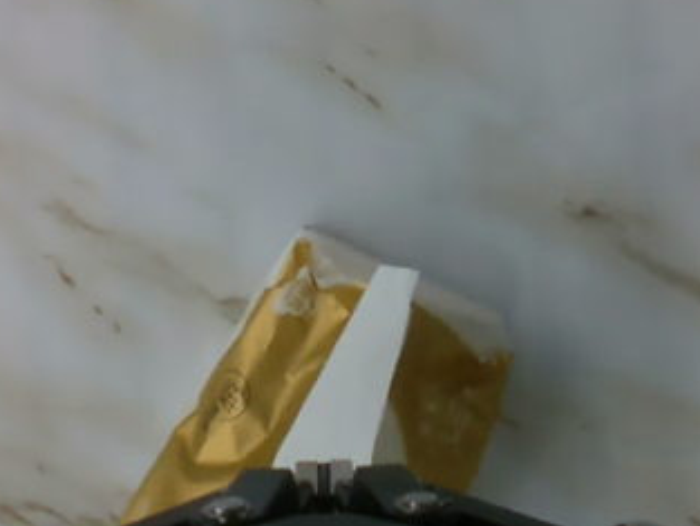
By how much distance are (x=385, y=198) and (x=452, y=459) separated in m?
0.10

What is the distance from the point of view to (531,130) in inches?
15.14

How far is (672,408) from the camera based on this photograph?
0.39m

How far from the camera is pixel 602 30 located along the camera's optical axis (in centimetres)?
38.1

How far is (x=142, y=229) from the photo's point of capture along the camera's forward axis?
1.289 ft

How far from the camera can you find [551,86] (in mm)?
383

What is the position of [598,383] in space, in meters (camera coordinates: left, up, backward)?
(-0.095, -0.046, -0.391)

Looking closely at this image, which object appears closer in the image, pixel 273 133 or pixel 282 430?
pixel 282 430

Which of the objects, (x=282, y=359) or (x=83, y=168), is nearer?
(x=282, y=359)

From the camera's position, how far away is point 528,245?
1.271 feet

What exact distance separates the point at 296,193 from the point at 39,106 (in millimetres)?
106

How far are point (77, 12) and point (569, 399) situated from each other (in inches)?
9.51

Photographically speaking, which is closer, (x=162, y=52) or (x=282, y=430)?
(x=282, y=430)

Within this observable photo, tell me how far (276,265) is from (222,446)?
0.228 feet

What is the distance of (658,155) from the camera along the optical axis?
1.258ft

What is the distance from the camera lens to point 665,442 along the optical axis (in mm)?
391

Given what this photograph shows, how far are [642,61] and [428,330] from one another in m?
0.14

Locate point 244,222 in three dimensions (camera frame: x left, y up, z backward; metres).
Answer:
(0.041, 0.016, -0.391)

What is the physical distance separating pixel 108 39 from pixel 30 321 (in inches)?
4.50

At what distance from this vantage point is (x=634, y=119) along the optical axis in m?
0.38

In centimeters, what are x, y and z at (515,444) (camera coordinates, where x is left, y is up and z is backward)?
(-6.3, -6.9, -39.3)
